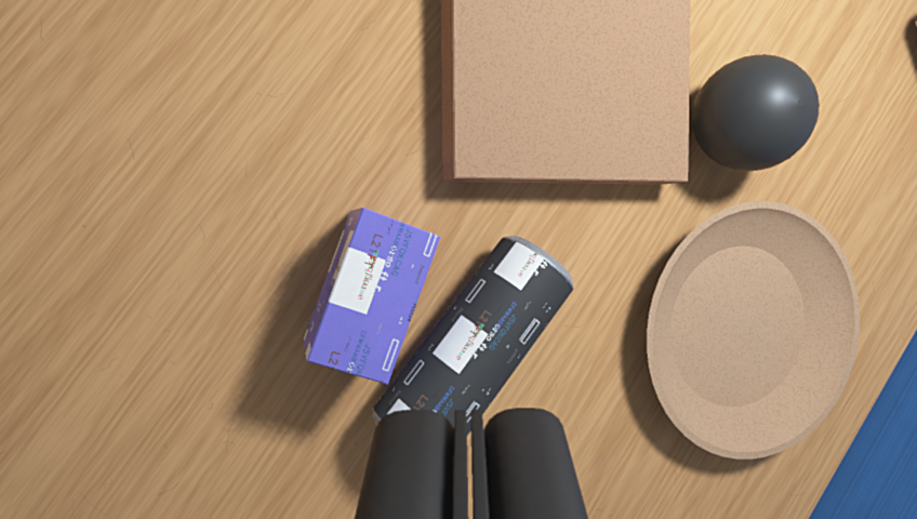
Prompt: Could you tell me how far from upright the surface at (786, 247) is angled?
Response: 60°

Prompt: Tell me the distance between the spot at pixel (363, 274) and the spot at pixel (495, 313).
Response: 3.1 inches

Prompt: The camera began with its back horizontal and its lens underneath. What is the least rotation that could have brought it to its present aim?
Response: 16°

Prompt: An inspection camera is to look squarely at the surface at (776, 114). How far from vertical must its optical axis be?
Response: 23°

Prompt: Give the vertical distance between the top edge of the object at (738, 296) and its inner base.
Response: 0.7 inches

